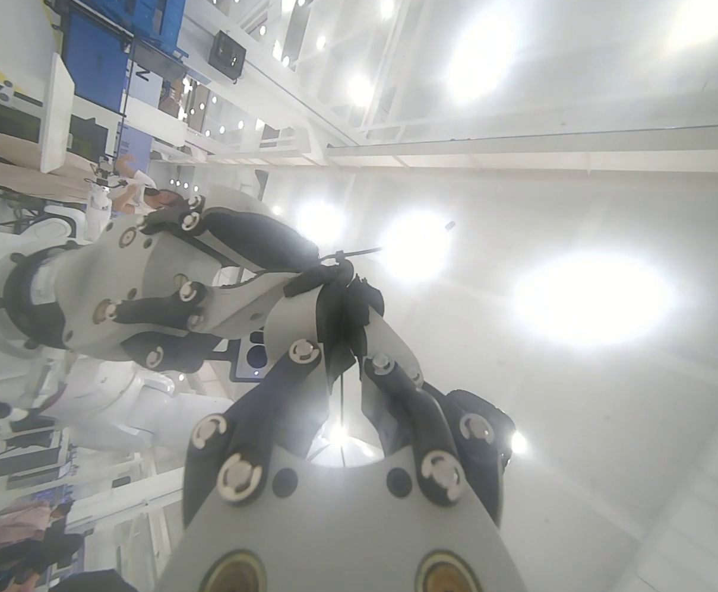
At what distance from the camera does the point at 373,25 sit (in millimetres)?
3660

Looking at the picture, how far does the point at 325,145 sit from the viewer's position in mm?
3359

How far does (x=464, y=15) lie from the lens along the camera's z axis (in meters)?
2.717

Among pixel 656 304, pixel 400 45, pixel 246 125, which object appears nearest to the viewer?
pixel 656 304

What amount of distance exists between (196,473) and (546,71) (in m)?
3.528

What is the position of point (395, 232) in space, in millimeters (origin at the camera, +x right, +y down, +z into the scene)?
(436, -777, 3210)

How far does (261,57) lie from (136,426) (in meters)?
3.666

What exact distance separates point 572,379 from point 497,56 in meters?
2.886

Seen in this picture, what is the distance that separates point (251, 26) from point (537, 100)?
210.89 inches

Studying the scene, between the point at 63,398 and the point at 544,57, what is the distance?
3.655 m

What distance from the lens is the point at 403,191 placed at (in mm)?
3289

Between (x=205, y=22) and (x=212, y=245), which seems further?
(x=205, y=22)

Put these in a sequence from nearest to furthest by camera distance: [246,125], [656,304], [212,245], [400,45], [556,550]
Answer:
[212,245] → [656,304] → [556,550] → [400,45] → [246,125]

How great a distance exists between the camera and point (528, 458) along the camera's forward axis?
225.2 centimetres

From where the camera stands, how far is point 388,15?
346.7cm

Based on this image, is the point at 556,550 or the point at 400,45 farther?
the point at 400,45

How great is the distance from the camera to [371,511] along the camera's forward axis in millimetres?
62

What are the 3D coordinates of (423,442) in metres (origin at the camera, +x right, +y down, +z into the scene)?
(0.017, 0.040, 0.073)

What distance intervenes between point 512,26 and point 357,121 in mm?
1820

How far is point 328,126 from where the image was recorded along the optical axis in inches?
127.93

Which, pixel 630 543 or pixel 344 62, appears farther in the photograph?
pixel 344 62

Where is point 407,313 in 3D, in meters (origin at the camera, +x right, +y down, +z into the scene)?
(0.574, 0.208, 3.228)

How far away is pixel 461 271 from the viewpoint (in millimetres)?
2774
